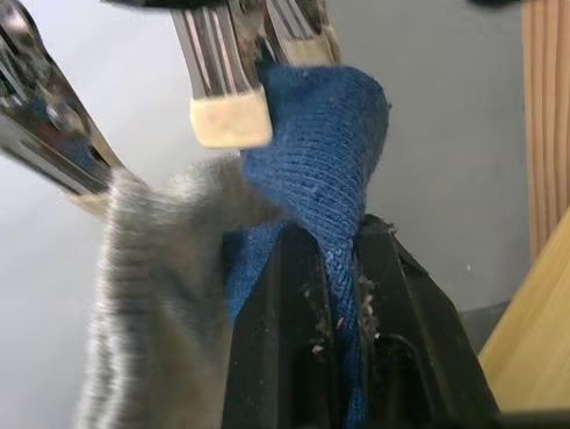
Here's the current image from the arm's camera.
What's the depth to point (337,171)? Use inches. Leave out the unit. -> 3.4
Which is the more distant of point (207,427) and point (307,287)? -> point (207,427)
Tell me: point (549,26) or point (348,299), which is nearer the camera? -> point (348,299)
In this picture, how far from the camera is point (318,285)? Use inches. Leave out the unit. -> 2.9
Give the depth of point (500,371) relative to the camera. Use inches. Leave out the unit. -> 9.3
